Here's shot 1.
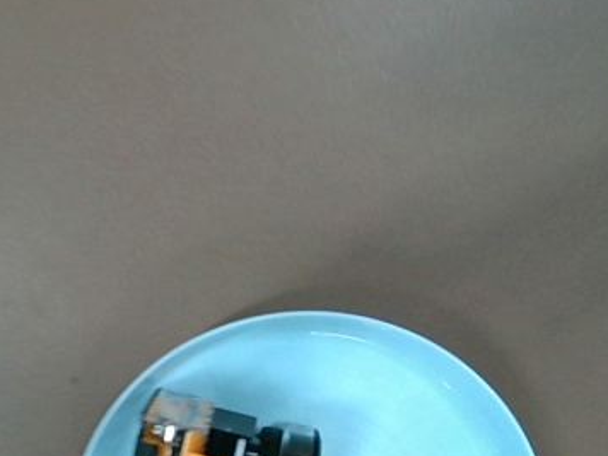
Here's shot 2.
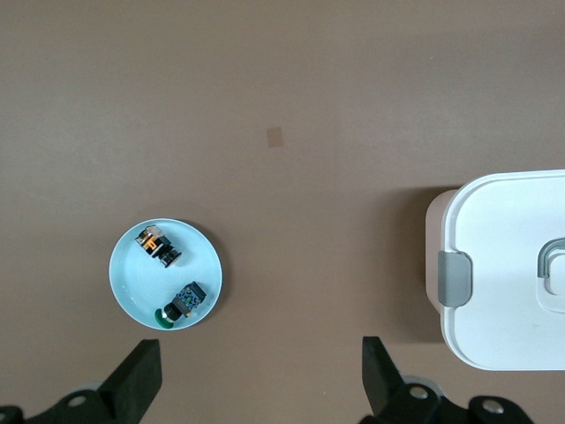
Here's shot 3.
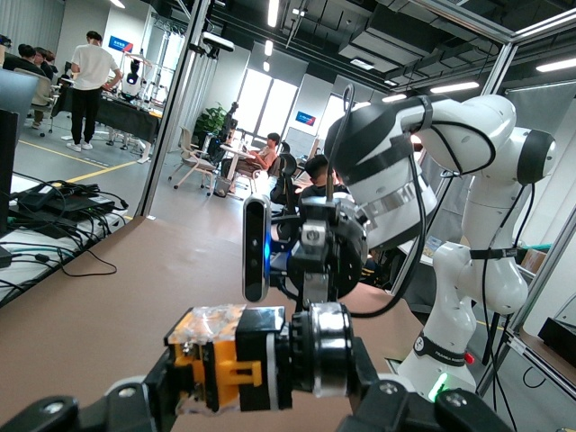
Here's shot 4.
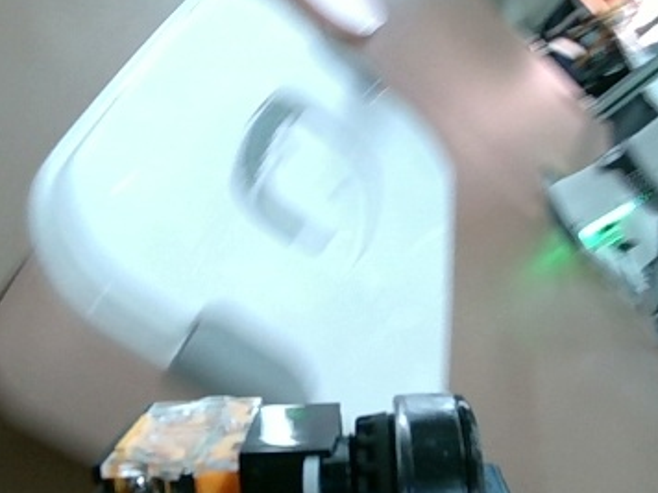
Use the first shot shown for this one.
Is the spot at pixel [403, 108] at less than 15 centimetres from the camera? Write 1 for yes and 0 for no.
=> 0
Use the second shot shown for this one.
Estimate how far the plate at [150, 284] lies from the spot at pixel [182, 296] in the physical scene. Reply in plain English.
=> Estimated: 7 centimetres.
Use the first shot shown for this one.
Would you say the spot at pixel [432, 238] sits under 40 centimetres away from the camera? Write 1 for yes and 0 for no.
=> 1
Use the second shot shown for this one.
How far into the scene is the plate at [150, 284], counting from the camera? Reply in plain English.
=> Around 57 centimetres.
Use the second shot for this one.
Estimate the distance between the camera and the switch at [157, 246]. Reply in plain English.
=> Looks like 53 centimetres.
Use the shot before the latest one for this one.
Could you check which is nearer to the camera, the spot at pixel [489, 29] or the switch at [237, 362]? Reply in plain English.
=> Pretty sure it's the switch at [237, 362].
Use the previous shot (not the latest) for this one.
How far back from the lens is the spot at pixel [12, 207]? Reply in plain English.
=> The depth is 109 centimetres.
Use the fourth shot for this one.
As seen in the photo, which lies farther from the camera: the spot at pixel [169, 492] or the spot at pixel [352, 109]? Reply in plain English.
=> The more distant is the spot at pixel [352, 109].
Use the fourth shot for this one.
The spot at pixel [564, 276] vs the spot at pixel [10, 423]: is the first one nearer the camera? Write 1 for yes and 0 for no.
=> 0
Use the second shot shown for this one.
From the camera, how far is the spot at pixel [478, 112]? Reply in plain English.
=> About 53 centimetres.
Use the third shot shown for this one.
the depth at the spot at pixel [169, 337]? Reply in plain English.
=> That's 13 centimetres.
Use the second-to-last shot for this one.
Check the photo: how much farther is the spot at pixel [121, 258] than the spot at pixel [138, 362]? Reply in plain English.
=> Approximately 39 centimetres.
